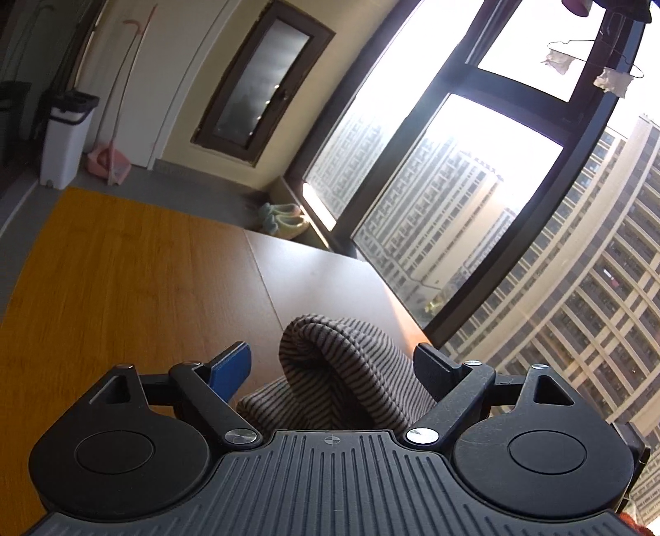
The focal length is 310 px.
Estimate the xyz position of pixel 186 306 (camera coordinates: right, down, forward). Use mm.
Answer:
(-117, 27, 230)

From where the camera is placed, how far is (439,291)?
42.92 inches

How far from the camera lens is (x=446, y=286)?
3.510 ft

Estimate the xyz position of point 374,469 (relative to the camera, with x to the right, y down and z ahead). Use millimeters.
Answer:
(8, 37, 50)

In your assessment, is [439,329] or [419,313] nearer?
[439,329]

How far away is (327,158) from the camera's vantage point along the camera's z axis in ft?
5.847

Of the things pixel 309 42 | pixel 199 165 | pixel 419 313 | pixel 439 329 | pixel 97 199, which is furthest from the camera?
pixel 199 165

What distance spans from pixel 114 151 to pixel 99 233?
1.482 meters

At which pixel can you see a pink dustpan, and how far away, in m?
(109, 163), 1.126 m

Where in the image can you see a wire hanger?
[594, 58]

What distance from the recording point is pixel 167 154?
149.7cm

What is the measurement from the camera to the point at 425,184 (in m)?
1.213

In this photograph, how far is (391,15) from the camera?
54.33 inches

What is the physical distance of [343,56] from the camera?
1.511 metres

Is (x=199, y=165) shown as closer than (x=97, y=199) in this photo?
No

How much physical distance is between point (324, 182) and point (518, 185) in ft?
3.753

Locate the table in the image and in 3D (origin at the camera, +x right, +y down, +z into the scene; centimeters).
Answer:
(124, 268), at (-17.2, -0.3, 21.6)

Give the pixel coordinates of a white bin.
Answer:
(66, 136)

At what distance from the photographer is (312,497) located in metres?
0.044

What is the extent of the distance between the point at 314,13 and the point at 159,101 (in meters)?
0.974

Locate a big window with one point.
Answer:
(454, 186)

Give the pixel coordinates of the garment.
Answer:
[330, 338]

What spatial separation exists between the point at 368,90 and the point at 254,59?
682 mm
